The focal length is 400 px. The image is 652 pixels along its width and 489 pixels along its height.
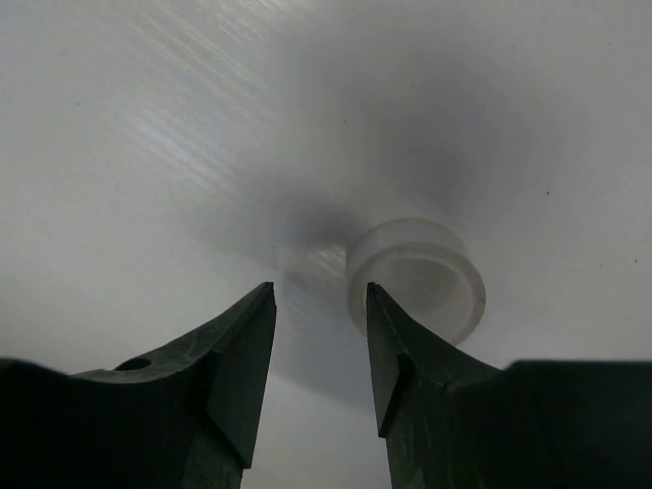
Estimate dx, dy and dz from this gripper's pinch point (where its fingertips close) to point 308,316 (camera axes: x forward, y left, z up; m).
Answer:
(0.020, 0.005, -0.012)

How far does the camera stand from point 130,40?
4.71 inches

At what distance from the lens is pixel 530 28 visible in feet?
0.388

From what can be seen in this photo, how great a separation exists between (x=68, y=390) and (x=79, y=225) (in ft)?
0.424

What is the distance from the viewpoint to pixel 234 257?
155mm

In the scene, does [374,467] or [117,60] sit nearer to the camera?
[117,60]

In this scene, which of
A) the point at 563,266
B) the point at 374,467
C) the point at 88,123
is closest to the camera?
the point at 88,123

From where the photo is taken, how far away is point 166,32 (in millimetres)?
119

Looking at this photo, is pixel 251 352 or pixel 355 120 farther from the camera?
pixel 355 120

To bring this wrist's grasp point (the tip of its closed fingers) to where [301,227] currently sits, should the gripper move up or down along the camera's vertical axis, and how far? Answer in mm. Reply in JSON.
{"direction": "up", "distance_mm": 24}

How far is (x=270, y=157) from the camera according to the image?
13.7 cm

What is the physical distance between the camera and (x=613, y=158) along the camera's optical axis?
5.39 inches

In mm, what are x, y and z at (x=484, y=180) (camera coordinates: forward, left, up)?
(141, -53, 21)

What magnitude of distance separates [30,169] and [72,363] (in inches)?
3.65

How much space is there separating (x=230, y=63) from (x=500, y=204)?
104 mm

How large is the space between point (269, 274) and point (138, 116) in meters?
0.072

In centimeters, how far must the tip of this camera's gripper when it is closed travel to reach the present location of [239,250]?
3.5

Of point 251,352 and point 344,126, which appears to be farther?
point 344,126

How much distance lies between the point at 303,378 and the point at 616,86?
16.6 cm

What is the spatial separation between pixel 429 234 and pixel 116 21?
0.121m

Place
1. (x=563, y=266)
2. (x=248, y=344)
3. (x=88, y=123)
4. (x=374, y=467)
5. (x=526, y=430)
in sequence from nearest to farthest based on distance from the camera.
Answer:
(x=526, y=430) < (x=248, y=344) < (x=88, y=123) < (x=563, y=266) < (x=374, y=467)

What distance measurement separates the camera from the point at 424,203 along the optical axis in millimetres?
145

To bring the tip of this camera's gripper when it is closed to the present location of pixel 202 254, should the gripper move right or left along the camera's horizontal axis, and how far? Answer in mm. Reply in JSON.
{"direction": "left", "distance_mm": 46}

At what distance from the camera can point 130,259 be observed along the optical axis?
0.510 ft

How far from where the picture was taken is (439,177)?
0.140m

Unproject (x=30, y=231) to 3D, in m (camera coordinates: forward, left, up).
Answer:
(0.150, 0.116, 0.004)

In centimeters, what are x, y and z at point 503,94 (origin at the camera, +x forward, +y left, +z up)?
(12.7, -5.4, 4.7)
